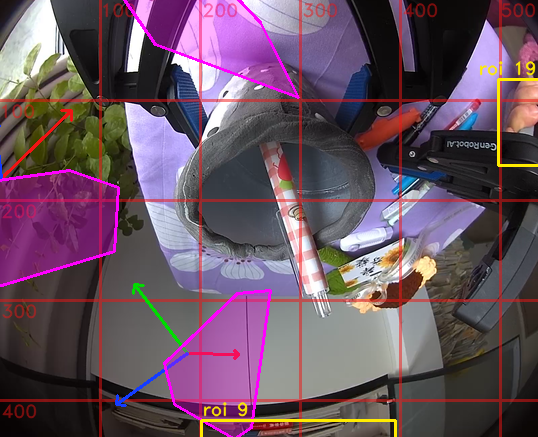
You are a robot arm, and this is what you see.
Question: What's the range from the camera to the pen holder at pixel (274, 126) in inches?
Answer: 1.9 inches

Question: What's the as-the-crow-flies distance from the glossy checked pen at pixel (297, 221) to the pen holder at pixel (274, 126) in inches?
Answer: 1.8 inches

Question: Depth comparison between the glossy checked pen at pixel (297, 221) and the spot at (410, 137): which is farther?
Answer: the spot at (410, 137)

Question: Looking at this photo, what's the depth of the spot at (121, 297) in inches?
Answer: 19.8 inches

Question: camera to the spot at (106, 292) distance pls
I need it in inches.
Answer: 19.4 inches

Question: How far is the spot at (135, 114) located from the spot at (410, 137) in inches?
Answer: 9.0 inches

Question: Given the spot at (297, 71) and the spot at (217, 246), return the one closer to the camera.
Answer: the spot at (217, 246)

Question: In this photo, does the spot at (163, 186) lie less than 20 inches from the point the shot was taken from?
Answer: yes

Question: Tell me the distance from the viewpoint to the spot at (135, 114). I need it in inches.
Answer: 4.9 inches

